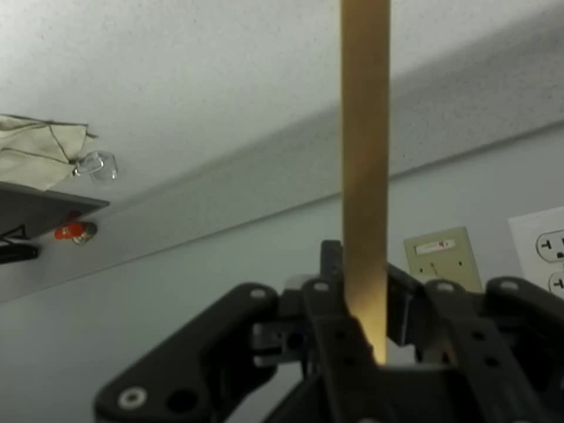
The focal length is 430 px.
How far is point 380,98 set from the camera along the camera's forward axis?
116 millimetres

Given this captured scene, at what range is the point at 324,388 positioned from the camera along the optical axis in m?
0.09

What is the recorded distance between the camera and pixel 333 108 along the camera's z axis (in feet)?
1.78

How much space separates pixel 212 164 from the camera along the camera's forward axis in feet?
2.14

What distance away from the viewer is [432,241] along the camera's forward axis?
1.608 ft

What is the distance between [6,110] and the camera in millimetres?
448

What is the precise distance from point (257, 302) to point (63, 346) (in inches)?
34.61

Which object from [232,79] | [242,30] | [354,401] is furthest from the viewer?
[232,79]

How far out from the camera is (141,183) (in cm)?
69.6

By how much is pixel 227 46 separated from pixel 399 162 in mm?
242

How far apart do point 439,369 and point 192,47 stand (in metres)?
0.38

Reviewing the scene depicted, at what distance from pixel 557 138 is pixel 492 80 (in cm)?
8.9

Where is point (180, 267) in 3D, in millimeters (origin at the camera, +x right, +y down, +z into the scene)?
(-164, 89, 687)

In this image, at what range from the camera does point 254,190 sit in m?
0.62

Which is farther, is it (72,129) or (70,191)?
(70,191)

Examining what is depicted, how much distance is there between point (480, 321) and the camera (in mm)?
103

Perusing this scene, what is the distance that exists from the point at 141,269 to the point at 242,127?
33.3cm

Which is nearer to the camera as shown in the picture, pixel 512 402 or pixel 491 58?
pixel 512 402

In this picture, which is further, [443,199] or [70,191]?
[70,191]

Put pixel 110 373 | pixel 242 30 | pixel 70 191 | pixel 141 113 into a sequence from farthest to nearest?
1. pixel 110 373
2. pixel 70 191
3. pixel 141 113
4. pixel 242 30

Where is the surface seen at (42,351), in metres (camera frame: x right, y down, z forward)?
(-0.505, 0.294, 0.883)

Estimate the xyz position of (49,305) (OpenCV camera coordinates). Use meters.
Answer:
(-0.489, 0.199, 0.884)
